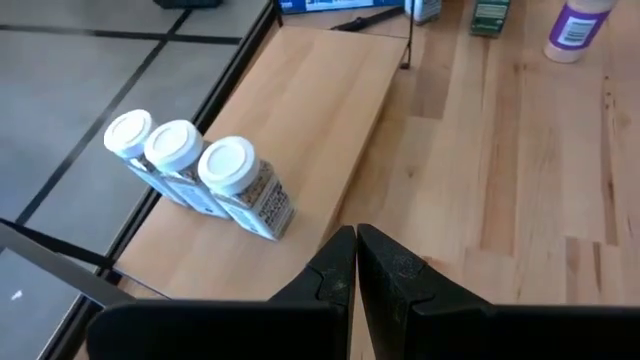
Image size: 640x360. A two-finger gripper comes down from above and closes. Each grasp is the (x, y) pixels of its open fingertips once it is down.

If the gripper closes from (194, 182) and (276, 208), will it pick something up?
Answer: No

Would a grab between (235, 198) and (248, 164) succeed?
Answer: No

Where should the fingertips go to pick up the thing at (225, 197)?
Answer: [[205, 207], [277, 154]]

